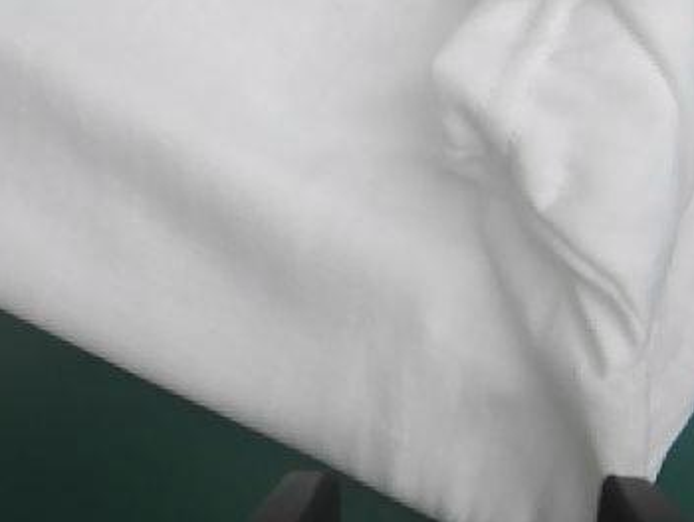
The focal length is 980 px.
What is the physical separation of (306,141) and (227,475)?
7.6 centimetres

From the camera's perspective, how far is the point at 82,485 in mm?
229

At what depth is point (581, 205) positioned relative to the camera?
0.578ft

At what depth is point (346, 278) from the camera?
21.0 cm

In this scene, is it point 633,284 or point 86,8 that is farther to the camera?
point 86,8

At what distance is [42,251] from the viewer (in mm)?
229

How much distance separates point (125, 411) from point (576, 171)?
11.6 cm

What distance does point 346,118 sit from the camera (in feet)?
0.710

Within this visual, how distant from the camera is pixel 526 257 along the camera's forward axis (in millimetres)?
192

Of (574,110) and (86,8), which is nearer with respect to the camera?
(574,110)

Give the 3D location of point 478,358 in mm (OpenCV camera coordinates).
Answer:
(27, 20, 201)

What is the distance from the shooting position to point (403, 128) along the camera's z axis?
0.213m

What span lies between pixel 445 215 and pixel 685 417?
0.218 ft

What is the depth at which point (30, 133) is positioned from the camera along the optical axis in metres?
0.230

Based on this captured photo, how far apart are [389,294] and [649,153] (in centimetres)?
6.2

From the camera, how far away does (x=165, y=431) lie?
226 millimetres

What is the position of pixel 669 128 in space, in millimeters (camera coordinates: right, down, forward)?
(59, -24, 175)

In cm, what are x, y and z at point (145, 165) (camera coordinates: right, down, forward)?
(-4.4, -2.1, 22.4)

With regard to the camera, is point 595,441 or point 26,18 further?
point 26,18

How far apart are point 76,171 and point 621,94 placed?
12.2 cm

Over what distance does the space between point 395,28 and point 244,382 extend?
0.084m
